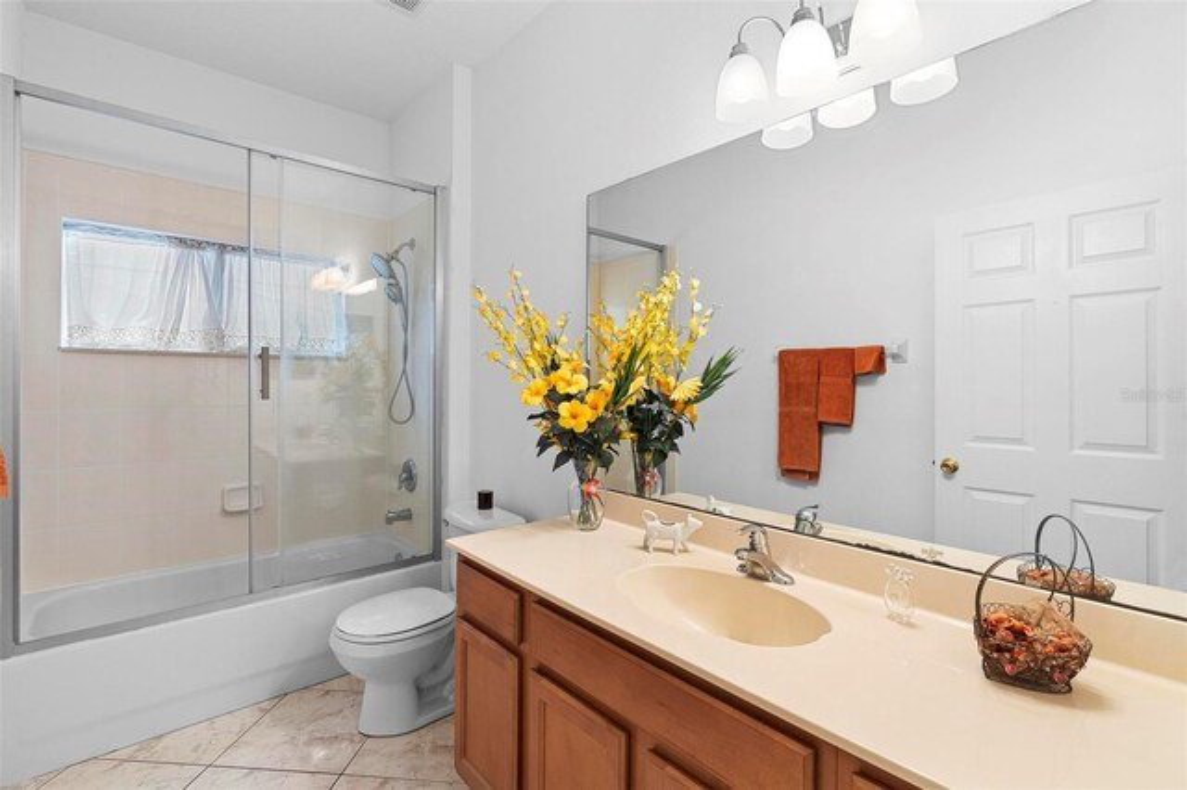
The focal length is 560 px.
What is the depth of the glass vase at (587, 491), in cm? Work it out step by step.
Opposite edges: (587, 459), (587, 531)
Real span ≈ 21.8 cm
Apparent span = 531 - 459 = 72 px
Depth = focal length × real span / apparent span = 560 × 21.8 / 72 = 169.6 cm
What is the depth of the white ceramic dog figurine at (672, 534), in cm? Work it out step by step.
Opposite edges: (643, 523), (703, 523)
Real span ≈ 16.1 cm
Apparent span = 703 - 643 = 60 px
Depth = focal length × real span / apparent span = 560 × 16.1 / 60 = 150.3 cm
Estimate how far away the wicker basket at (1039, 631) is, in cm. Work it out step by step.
Opposite edges: (1032, 551), (1032, 691)
Real span ≈ 19.9 cm
Apparent span = 691 - 551 = 140 px
Depth = focal length × real span / apparent span = 560 × 19.9 / 140 = 79.6 cm
